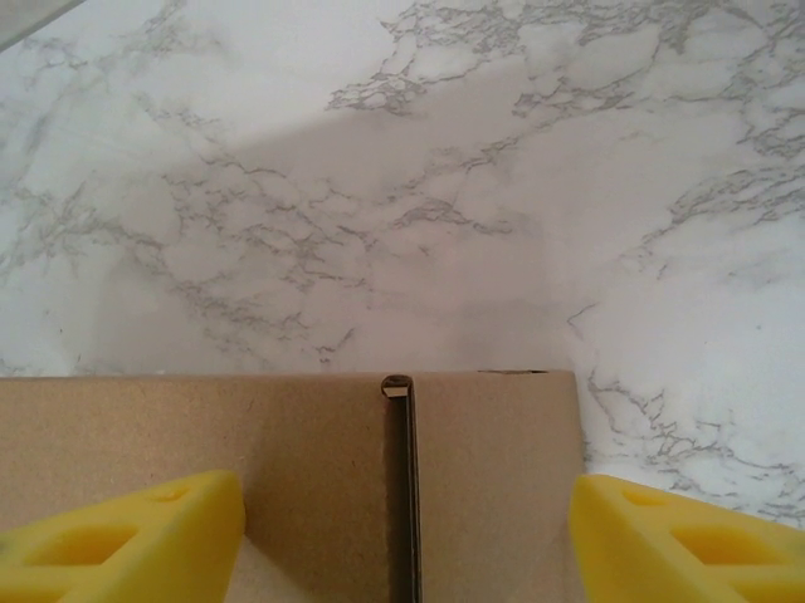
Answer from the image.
Query: How far off are the gripper fingertips from the thin slit at (404, 476), in m? Roughly is fine.
Result: about 0.01 metres
